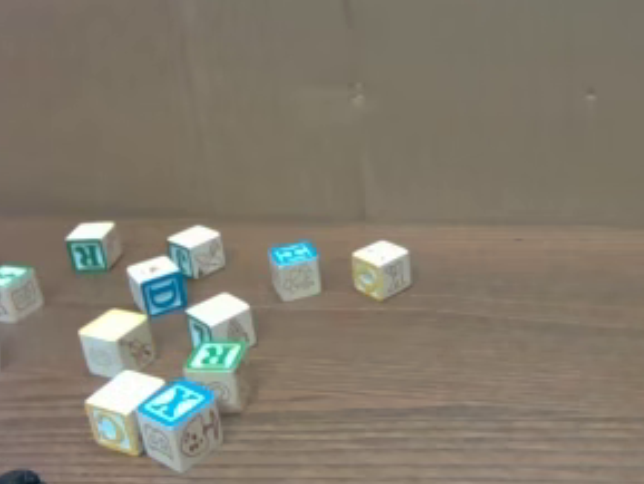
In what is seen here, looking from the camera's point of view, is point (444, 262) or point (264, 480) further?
point (444, 262)

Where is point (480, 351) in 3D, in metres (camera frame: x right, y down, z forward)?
(0.101, 0.069, 0.449)

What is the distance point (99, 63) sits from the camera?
2.221ft

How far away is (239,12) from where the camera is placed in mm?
613

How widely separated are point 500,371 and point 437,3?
298 mm

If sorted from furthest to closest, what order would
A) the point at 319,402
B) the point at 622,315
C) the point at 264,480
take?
the point at 622,315 → the point at 319,402 → the point at 264,480

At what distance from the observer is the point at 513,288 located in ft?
1.69

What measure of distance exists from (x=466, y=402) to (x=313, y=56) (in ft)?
1.09

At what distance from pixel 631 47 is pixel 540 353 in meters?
0.26

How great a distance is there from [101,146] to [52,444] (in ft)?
1.19

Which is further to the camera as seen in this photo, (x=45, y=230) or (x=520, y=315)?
(x=45, y=230)

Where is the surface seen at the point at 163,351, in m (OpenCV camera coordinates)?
(-0.101, 0.072, 0.495)

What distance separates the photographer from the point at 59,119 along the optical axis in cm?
71.6

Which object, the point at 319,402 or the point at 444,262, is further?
the point at 444,262

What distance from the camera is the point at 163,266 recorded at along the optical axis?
0.54 metres

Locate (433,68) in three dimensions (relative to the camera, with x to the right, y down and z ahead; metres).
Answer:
(0.092, -0.141, 0.583)

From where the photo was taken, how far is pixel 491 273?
0.54 m

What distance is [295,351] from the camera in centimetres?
47.5

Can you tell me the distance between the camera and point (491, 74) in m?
0.57

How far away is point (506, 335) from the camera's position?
461mm

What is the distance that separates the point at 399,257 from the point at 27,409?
253 mm

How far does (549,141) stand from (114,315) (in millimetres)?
355

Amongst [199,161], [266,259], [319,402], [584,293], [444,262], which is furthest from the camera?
[199,161]
